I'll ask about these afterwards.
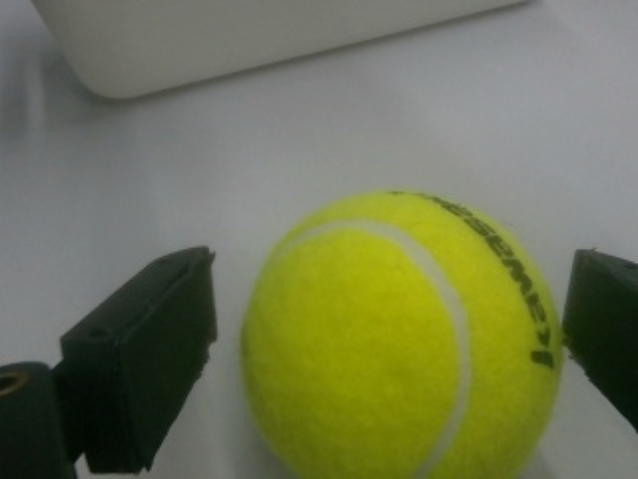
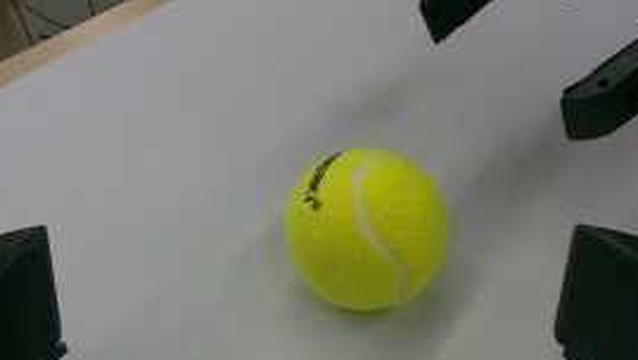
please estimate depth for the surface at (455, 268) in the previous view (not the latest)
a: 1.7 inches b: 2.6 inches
b
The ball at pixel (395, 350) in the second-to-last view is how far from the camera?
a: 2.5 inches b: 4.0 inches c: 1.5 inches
a
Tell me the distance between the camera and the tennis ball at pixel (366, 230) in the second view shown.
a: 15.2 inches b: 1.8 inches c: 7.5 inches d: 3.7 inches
c
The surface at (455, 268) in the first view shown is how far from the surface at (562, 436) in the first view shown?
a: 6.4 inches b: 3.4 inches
b
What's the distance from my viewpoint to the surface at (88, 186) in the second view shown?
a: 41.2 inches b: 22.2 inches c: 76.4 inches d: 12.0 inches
d
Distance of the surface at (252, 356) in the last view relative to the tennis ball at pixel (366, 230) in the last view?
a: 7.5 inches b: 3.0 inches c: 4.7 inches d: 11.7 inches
b
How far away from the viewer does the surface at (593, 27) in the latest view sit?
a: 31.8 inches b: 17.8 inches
b
